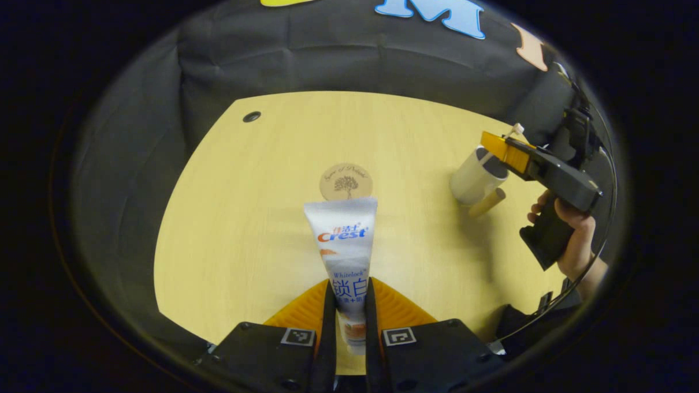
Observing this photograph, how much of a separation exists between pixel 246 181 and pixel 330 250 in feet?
1.25

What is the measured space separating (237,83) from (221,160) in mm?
678

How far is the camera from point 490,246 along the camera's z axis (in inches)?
12.64

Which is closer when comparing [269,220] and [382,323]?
[382,323]

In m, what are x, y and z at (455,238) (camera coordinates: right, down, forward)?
(0.226, 0.103, 0.337)

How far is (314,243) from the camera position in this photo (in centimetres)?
32.7

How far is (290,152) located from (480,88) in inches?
34.39

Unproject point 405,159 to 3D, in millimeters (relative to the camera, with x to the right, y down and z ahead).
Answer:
(141, -106, 440)

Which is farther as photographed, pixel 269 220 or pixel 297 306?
pixel 269 220

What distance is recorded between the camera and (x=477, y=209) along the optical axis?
0.34 m

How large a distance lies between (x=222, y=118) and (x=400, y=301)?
2.735 feet

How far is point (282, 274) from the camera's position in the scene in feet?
0.96

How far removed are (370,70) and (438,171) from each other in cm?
59.0

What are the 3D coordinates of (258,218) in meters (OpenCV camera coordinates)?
(-0.188, 0.052, 0.345)

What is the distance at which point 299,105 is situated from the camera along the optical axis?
0.56 m

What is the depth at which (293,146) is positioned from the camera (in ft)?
1.48

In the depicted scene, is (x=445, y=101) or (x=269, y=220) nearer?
(x=269, y=220)

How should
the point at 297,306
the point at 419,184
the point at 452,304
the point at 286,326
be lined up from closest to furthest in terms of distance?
the point at 286,326
the point at 297,306
the point at 452,304
the point at 419,184

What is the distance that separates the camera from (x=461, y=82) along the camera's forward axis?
545 millimetres

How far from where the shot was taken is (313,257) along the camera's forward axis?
1.029 ft

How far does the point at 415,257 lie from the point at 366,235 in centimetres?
27.1

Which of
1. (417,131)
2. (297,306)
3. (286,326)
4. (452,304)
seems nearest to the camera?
(286,326)

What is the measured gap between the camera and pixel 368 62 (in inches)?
22.57
